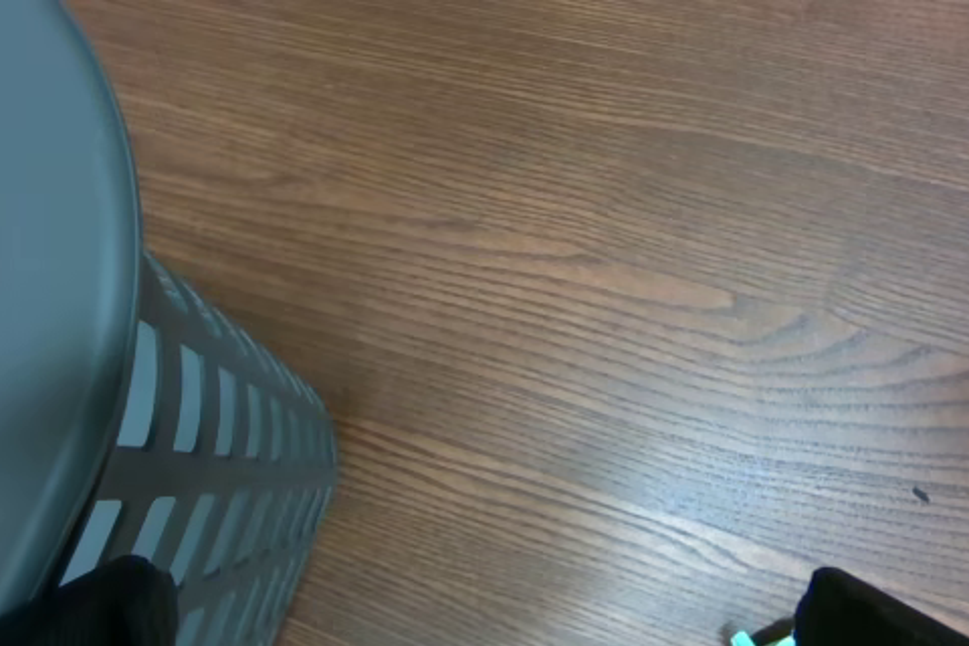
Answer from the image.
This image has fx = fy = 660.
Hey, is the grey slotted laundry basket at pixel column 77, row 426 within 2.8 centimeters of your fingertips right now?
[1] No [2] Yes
[1]

